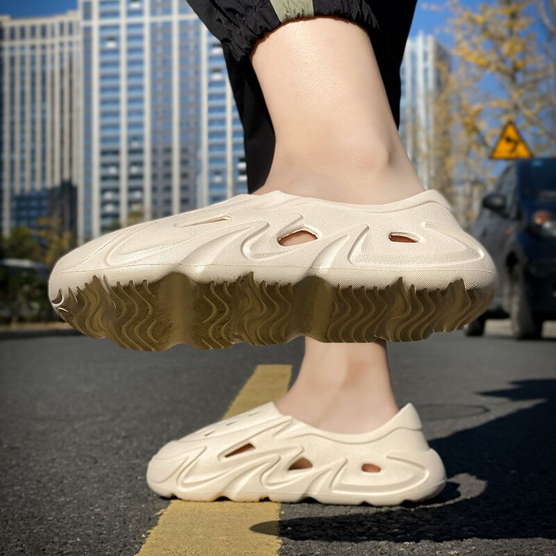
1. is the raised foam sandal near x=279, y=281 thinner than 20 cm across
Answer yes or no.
yes
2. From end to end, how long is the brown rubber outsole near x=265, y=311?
27.6 cm
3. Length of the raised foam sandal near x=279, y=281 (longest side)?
28.4 cm
